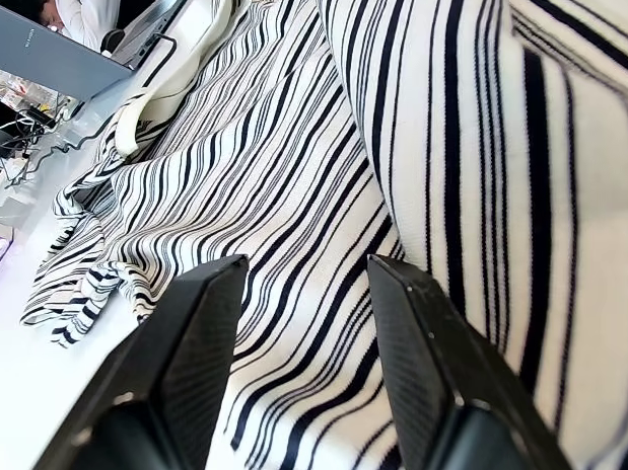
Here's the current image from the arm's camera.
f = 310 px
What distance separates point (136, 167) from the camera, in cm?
27.6 cm
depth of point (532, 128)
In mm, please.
84 mm
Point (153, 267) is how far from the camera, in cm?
20.4 cm
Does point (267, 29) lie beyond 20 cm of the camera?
Yes
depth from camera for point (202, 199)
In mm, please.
209 mm
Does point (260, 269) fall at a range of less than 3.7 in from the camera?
No
